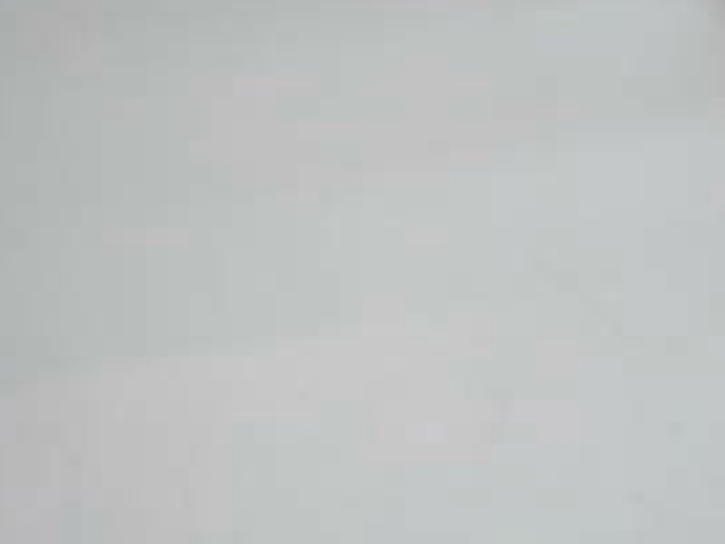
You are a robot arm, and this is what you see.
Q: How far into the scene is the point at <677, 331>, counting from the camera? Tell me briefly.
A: In this image, the depth of the point at <677, 331> is roughly 319 mm.
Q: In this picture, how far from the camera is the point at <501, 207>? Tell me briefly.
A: From the lens, the point at <501, 207> is about 368 mm away.
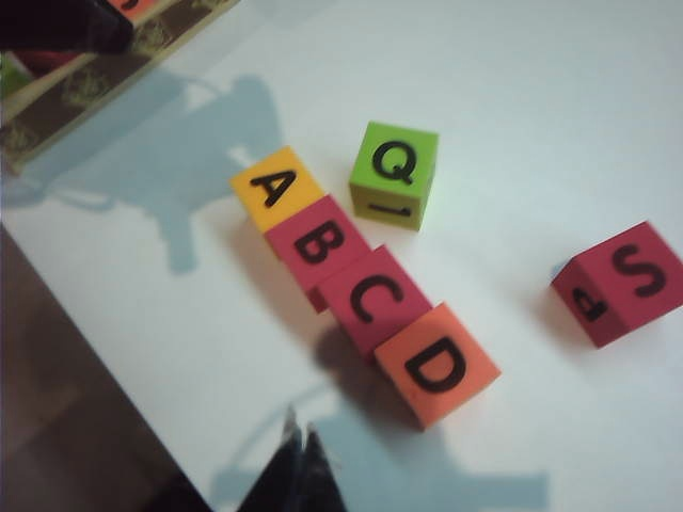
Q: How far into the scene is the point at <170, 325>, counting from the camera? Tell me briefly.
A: In this image, the depth of the point at <170, 325> is roughly 346 mm.
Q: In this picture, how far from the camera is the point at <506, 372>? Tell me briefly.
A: From the lens, the point at <506, 372> is about 308 mm away.
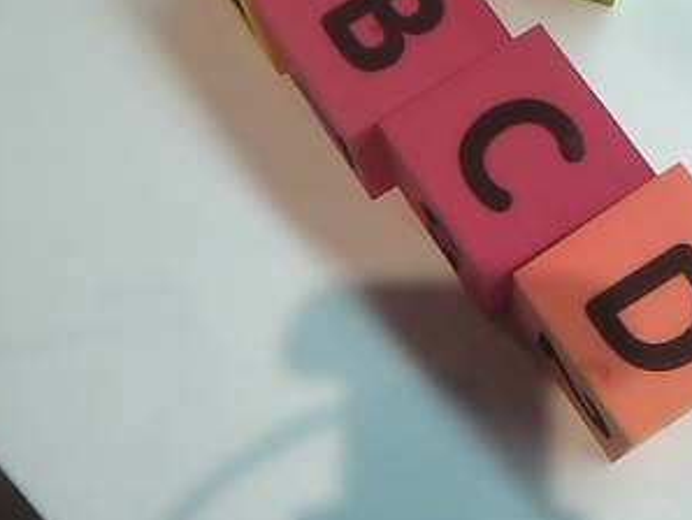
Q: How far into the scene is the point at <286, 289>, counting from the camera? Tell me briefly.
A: In this image, the depth of the point at <286, 289> is roughly 311 mm.
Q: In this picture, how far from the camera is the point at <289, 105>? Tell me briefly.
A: From the lens, the point at <289, 105> is about 325 mm away.
